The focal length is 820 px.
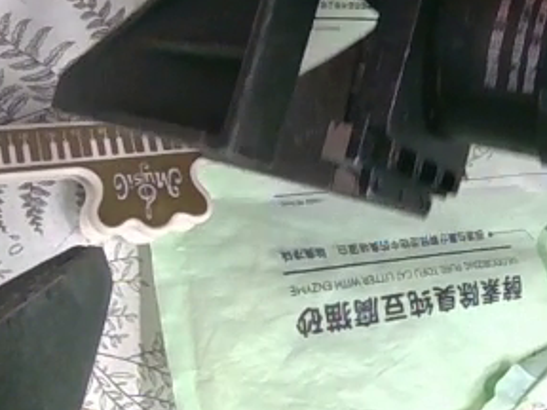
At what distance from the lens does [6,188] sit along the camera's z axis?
304 millimetres

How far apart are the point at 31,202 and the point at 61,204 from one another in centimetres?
1.1

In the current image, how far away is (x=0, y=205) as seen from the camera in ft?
0.996

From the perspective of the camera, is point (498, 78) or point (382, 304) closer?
point (498, 78)

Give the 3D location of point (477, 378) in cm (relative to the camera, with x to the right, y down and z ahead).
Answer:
(9.1, 7.7, 35.8)

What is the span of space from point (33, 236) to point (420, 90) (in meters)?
0.167

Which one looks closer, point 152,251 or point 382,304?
point 152,251

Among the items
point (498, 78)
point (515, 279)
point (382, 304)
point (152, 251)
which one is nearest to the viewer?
point (498, 78)

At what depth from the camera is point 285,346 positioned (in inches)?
12.85

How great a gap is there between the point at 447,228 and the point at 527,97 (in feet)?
0.602

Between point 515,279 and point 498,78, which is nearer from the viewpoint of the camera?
point 498,78

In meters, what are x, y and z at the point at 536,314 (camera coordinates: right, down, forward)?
(0.125, 0.052, 0.380)

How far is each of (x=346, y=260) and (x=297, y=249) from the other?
2.3cm

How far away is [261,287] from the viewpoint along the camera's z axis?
1.076 ft

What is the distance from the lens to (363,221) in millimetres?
355

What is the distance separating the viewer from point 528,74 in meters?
0.190

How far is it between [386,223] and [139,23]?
0.560 ft

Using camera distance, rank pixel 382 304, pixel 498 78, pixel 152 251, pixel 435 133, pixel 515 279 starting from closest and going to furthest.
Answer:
pixel 498 78 → pixel 435 133 → pixel 152 251 → pixel 382 304 → pixel 515 279

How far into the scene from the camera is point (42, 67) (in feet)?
1.018

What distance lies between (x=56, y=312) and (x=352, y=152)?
3.61 inches

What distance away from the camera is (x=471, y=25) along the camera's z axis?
19.7cm

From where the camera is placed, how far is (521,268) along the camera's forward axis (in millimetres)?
380

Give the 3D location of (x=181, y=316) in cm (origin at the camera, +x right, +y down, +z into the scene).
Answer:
(-3.4, 4.2, 31.8)
